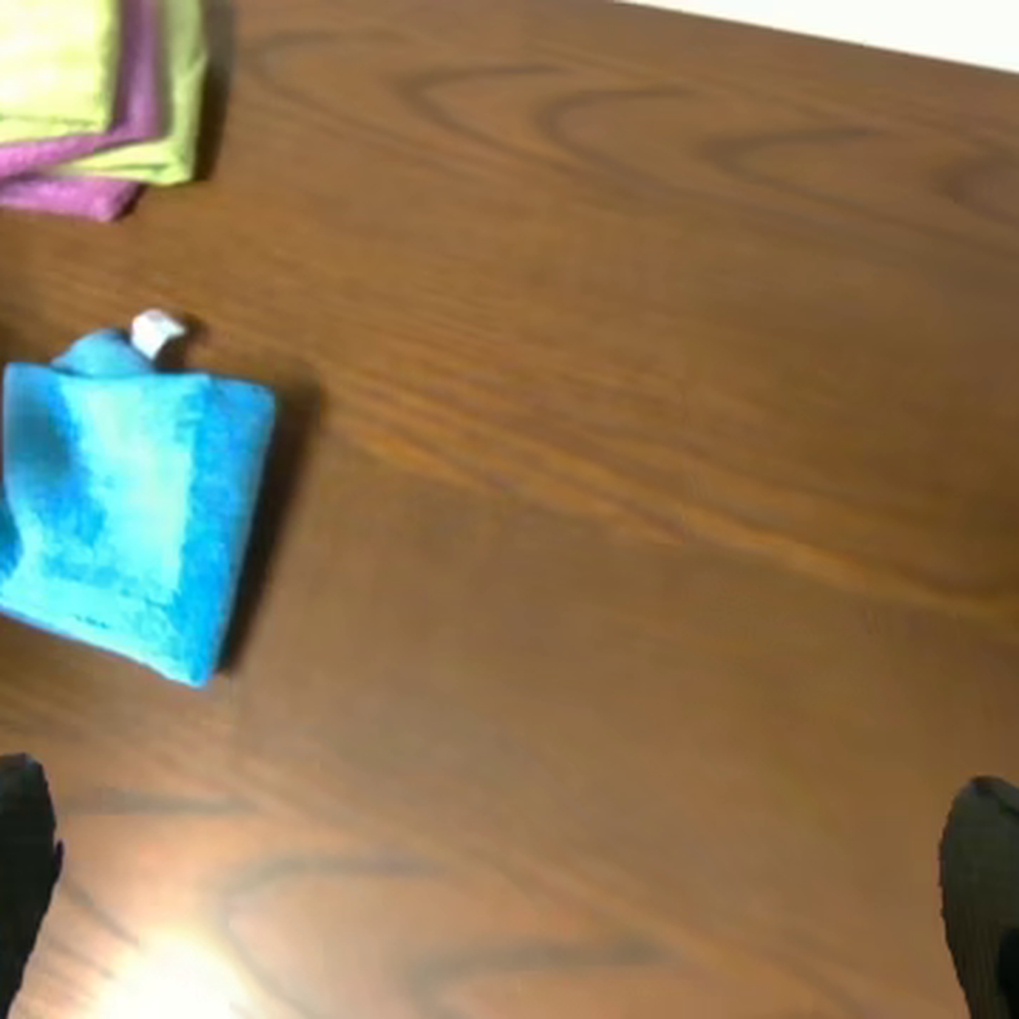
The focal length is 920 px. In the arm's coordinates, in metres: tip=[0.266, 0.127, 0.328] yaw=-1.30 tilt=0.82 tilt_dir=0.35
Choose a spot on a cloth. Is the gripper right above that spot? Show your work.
Cloth: at (100, 547)
Going straight down, the gripper lands at: (564, 875)
Offset right in the picture ≈ -0.217 m
Offset up in the picture ≈ 0.143 m
Picture right, in the arm's axes = (cos(yaw), sin(yaw)) = (cos(-1.30), sin(-1.30)) = (0.267, -0.964)
Picture up, in the arm's axes = (-sin(yaw), cos(yaw)) = (0.964, 0.267)
Move = offset right × picture right + offset up × picture up = -0.217 × (0.267, -0.964) + 0.143 × (0.964, 0.267) = (0.080, 0.247) m
Target = tip + move = (0.266, 0.127) + (0.080, 0.247) = (0.346, 0.374) m
Distance to move = √(0.080² + 0.247²) = 0.260 m
Lined up (within 0.02 m)? 0.260 ≥ 0.02, so no
